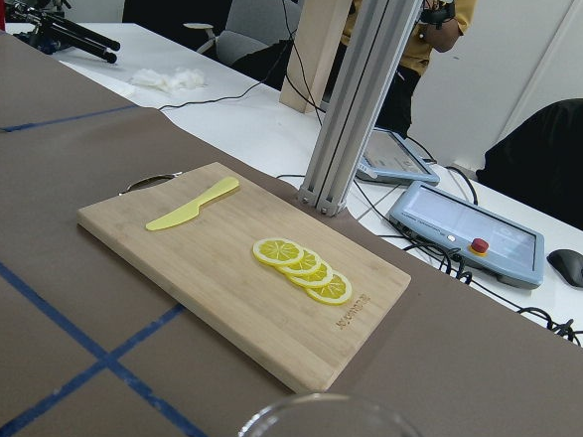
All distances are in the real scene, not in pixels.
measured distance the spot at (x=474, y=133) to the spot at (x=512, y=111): 0.7 ft.
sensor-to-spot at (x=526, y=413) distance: 1.5 ft.
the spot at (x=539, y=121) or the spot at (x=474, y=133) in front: The spot at (x=539, y=121).
